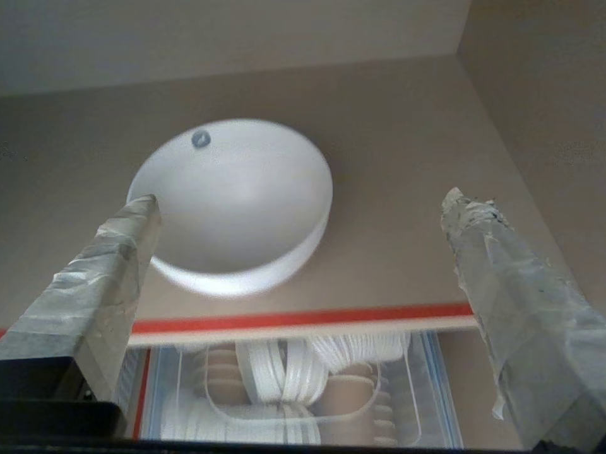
[INFO] the spot at pixel column 257, row 52–the dish at column 233, row 202 distance: 187 mm
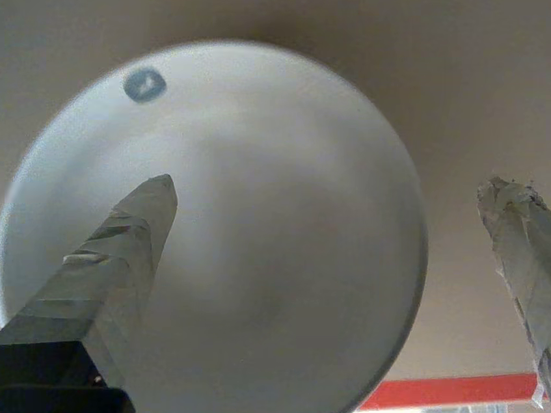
[INFO] the spot at pixel column 468, row 177–the dish at column 270, row 247 distance: 97 mm
